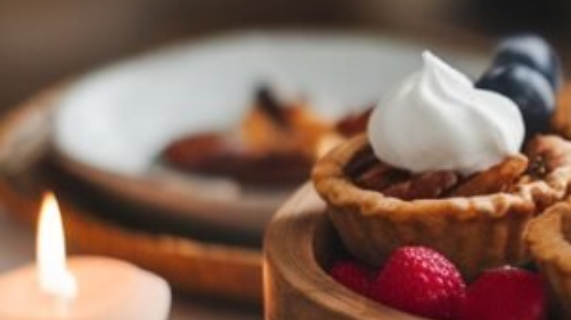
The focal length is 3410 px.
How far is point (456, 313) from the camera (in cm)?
90.6
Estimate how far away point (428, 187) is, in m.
0.95
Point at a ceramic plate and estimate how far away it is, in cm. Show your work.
Location: (208, 100)
Opposite edges: (61, 162), (411, 44)
Size in the image = √((411 − 61)² + (162 − 44)²) = 369 px
Real size ≈ 14.1 cm
Distance from the camera = focal length × real size ÷ size in the image = 3410 × 14.1 ÷ 369 = 130.3 cm
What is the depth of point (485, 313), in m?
0.90
